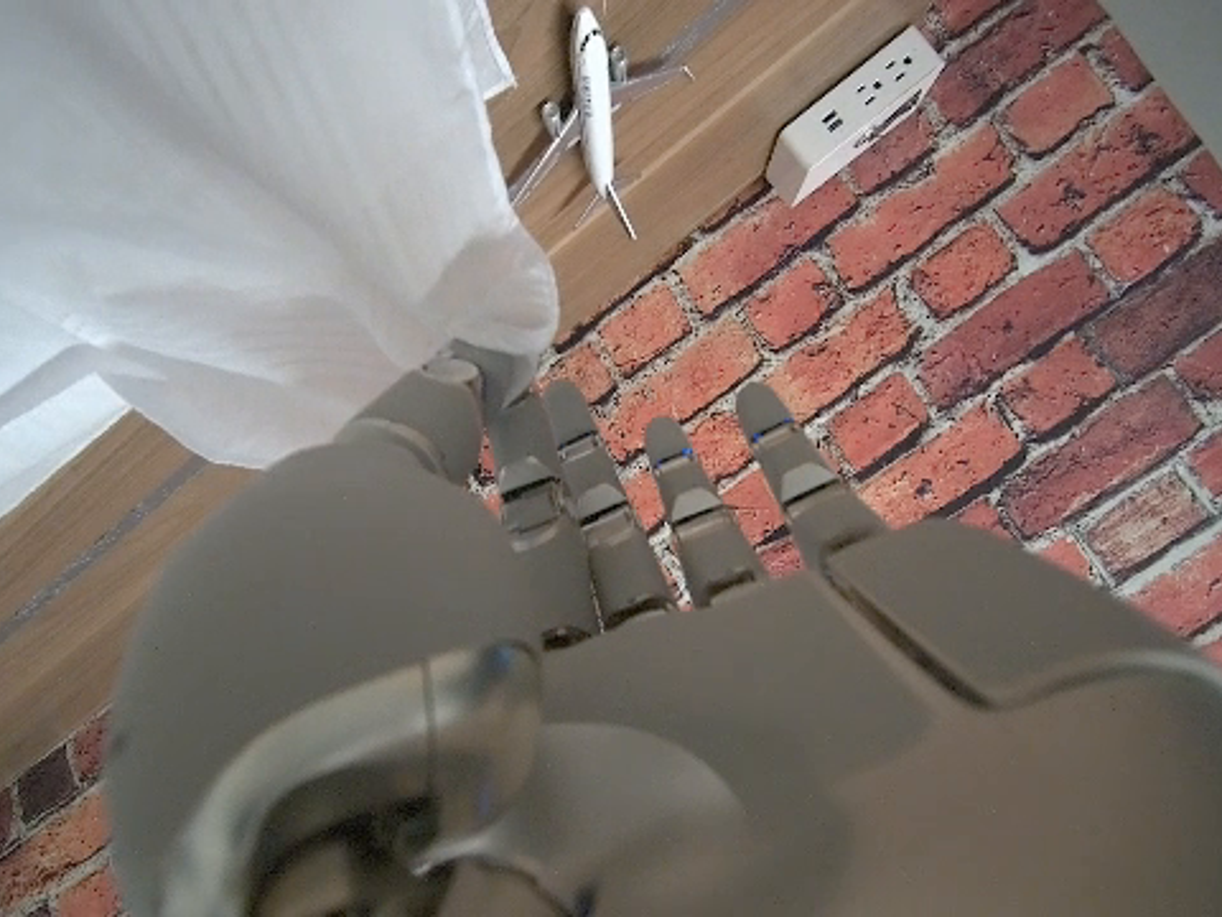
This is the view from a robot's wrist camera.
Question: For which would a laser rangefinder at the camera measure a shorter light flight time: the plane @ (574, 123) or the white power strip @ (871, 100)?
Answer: the plane

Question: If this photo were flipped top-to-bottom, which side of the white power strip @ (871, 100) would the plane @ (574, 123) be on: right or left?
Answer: left

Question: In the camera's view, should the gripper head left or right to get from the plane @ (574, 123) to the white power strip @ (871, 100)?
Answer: right

